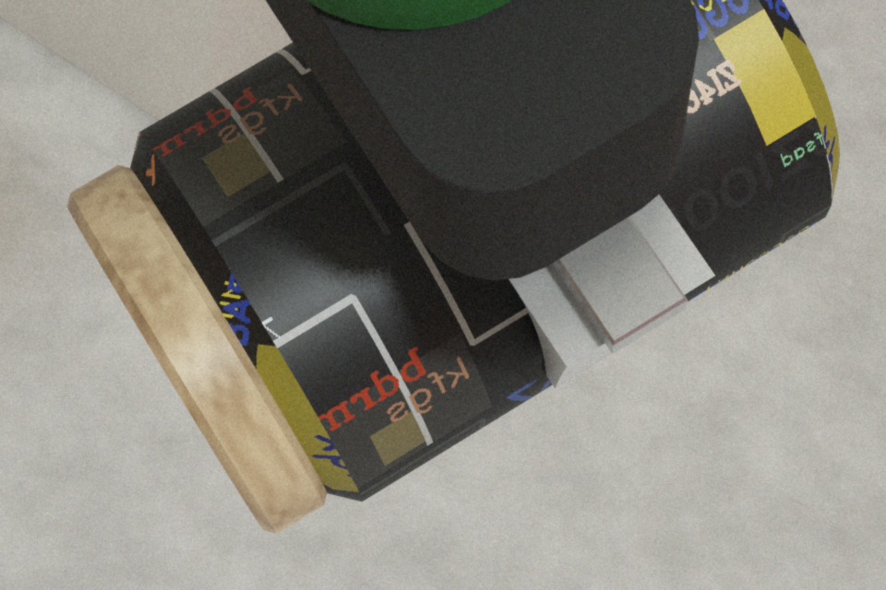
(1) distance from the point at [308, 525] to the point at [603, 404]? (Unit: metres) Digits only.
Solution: 0.30
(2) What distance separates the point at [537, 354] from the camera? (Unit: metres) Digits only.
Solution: 0.43
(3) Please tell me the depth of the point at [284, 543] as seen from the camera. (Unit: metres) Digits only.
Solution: 1.72
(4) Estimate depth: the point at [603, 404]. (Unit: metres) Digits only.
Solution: 1.88
